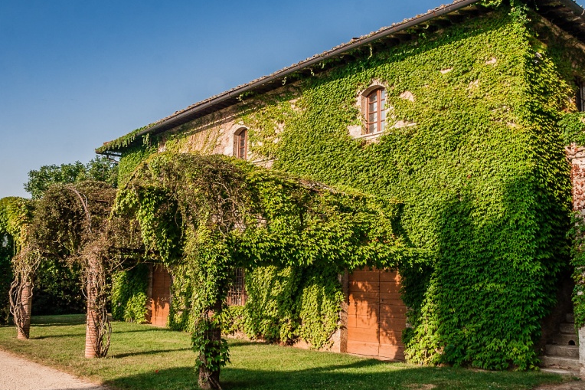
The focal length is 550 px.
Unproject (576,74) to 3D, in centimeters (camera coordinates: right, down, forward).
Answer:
(600, -254, 1150)

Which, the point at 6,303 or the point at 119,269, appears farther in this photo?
the point at 6,303

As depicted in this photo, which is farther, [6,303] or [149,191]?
[6,303]

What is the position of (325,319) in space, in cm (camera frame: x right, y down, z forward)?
(77, 293, 1302)

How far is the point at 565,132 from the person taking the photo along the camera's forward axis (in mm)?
10170

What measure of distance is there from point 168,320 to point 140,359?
7606 mm

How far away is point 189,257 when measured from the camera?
8.06 meters

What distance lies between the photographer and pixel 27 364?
10.5m

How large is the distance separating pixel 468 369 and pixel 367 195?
12.4ft

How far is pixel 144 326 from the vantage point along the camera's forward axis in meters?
18.6

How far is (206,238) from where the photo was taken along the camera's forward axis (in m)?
7.89

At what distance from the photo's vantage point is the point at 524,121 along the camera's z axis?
10089 millimetres

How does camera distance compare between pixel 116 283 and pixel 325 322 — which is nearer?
pixel 325 322

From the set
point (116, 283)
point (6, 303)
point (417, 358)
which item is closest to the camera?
point (417, 358)

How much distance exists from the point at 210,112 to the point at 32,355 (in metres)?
8.56

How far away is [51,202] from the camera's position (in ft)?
40.6

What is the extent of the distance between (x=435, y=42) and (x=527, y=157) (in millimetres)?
3312

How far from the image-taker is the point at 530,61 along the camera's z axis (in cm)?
1043

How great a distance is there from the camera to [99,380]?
8848 mm

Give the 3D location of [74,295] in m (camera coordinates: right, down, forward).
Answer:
(-9.19, 4.23, 23.49)

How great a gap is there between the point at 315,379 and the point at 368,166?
5.22 meters

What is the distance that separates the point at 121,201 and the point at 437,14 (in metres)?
7.11

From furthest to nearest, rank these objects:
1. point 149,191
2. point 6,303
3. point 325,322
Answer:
point 6,303, point 325,322, point 149,191
